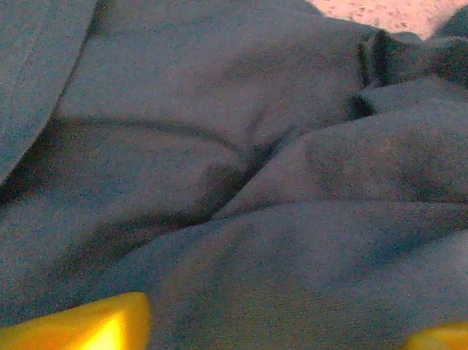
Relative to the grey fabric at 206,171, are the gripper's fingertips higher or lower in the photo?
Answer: Lower.
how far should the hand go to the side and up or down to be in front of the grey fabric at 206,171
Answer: 2.1 cm to the left, 2.2 cm up.
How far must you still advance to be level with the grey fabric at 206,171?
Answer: 5.2 cm.
